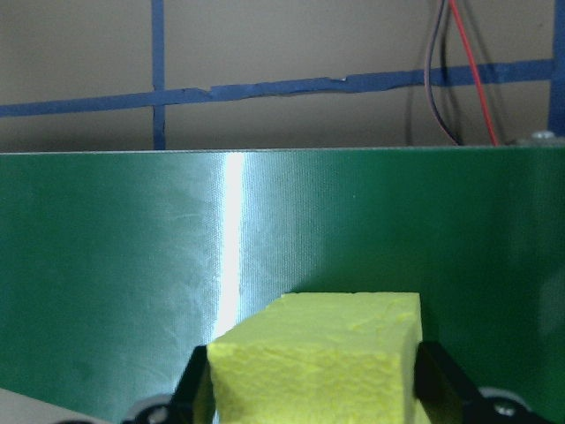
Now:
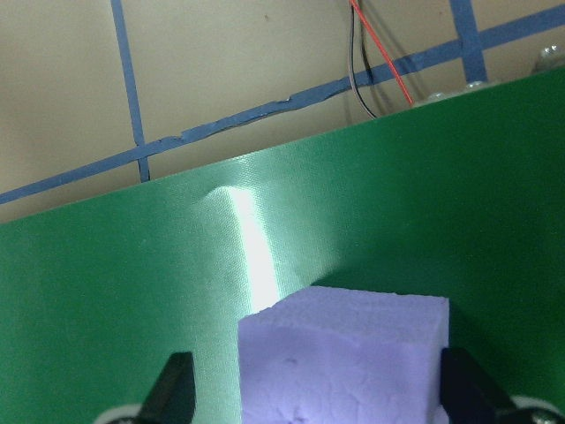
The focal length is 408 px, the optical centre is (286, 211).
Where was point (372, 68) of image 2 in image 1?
[449, 68]
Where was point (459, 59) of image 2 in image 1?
[547, 82]
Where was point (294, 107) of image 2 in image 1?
[349, 89]
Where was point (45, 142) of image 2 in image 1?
[42, 60]
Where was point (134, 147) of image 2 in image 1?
[151, 90]
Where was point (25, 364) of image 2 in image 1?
[0, 313]
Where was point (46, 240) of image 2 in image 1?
[44, 186]
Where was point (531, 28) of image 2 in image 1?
out of view
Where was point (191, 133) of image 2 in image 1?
[222, 91]
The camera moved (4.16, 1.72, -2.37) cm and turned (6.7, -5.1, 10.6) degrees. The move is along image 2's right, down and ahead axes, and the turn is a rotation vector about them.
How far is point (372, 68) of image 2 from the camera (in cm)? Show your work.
Match in image 1: (449, 68)
Lens distortion: small
Without the rotation = (449, 68) rotated by (-6.7, 5.1, -10.6) degrees = (460, 85)
Shift in x = 460 − 372 = 88 px
Pixels from centre = 460 − 286 = 174 px
Depth = (focal length × move right − pixels from centre × move ahead) ÷ shift = (408 × 4.16 − 174 × (-2.37)) ÷ 88 = (1697.28 − (-412.38)) ÷ 88 = 2109.66 ÷ 88 = 24.0 cm
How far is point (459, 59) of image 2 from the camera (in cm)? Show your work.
Match in image 1: (547, 82)
Lens distortion: small
Without the rotation = (547, 82) rotated by (-6.7, 5.1, -10.6) degrees = (565, 77)
Shift in x = 565 − 459 = 106 px
Pixels from centre = 565 − 286 = 279 px
Depth = (focal length × move right − pixels from centre × move ahead) ÷ shift = (408 × 4.16 − 279 × (-2.37)) ÷ 106 = (1697.28 − (-661.23)) ÷ 106 = 2358.51 ÷ 106 = 22.3 cm
